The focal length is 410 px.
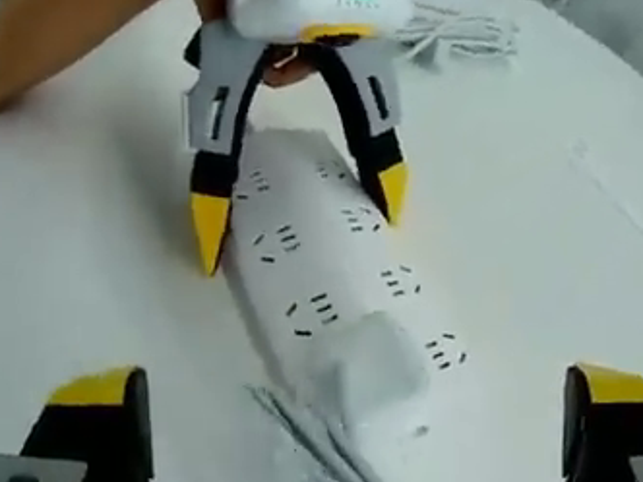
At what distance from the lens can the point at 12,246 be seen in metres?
0.215

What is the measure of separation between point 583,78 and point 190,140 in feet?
2.142

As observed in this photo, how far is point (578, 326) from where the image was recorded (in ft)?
0.807

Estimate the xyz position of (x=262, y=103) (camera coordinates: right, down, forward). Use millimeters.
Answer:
(-53, -118, 340)

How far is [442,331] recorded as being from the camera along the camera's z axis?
202 mm

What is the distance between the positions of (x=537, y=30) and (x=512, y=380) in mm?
735

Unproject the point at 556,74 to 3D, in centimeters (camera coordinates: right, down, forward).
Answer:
(36.5, -25.5, 52.2)

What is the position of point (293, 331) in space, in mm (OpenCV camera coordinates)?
(-14, 46, 201)

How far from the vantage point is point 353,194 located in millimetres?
249

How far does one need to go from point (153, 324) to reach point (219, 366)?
44 millimetres

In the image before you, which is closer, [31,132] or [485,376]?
[485,376]

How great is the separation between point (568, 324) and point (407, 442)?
147 millimetres

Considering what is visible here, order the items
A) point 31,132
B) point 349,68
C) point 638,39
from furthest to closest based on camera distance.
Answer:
point 638,39
point 31,132
point 349,68

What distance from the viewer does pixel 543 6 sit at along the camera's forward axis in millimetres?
818

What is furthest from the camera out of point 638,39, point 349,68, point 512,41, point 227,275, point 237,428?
point 638,39

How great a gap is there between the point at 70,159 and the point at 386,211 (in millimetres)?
238

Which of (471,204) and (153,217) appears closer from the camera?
(153,217)

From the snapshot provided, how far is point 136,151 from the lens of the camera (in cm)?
28.3

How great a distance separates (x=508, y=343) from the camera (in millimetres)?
233

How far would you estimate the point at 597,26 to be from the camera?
2.852 ft

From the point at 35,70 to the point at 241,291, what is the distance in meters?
0.248

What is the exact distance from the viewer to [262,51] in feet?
0.595

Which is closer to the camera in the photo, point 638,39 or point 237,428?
point 237,428
